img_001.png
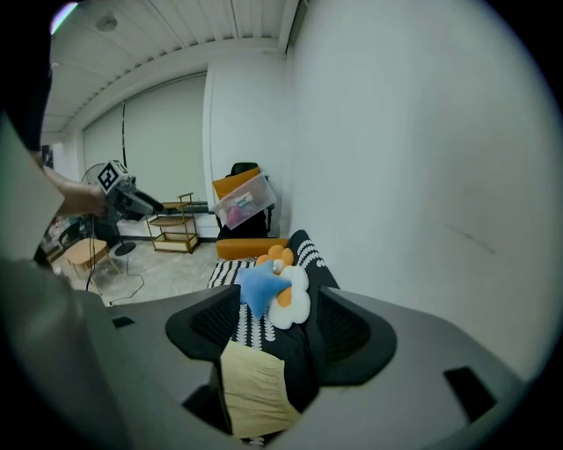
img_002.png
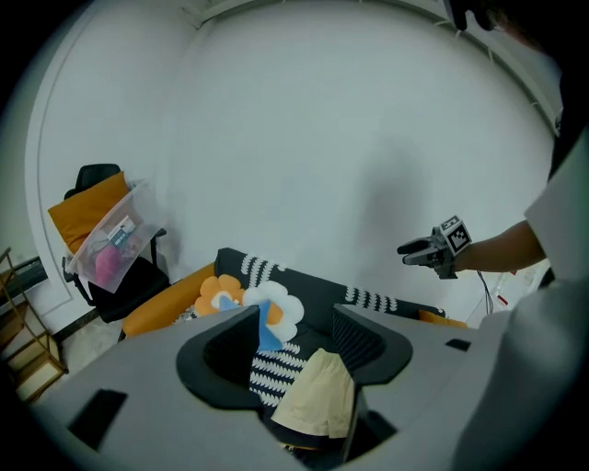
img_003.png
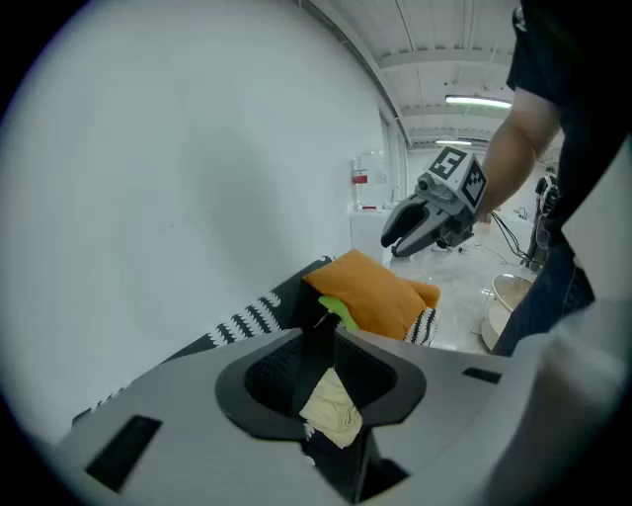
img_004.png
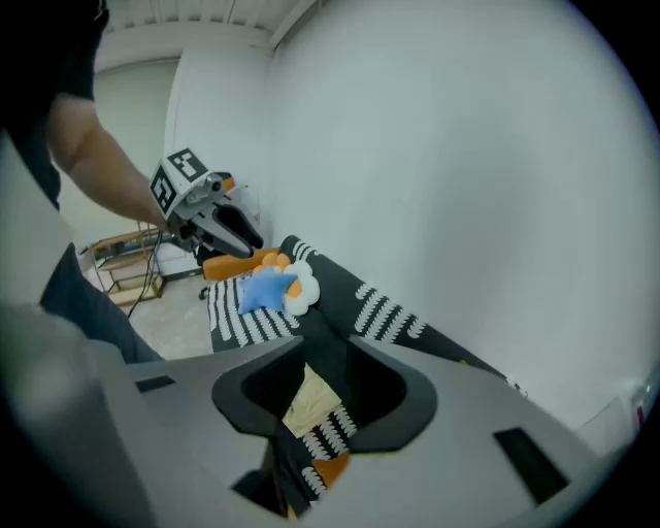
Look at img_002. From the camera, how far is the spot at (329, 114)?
0.517 m
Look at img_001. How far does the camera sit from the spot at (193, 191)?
1.609 m
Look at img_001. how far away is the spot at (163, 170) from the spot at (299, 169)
1.894 m
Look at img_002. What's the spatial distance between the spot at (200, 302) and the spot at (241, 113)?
1.052 m
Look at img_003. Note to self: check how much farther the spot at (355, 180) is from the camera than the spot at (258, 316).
0.584 m
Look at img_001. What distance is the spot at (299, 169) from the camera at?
1.079 m
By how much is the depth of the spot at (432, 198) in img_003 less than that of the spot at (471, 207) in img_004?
0.136 m
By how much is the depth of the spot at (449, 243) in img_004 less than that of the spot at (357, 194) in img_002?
0.185 m
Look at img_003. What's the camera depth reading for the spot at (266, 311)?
0.570 m
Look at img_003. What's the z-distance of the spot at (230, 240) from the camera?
0.479 m
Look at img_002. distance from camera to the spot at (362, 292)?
0.681 m
